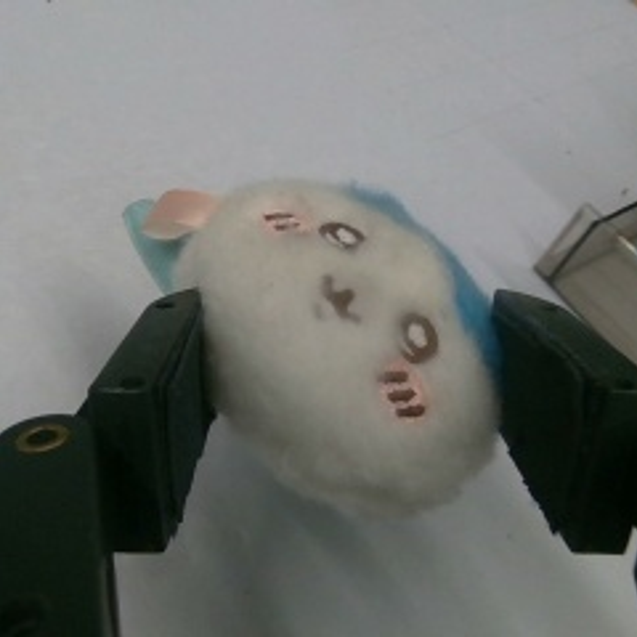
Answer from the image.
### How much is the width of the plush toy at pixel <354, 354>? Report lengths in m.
0.047

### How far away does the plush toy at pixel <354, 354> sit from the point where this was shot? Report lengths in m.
0.088

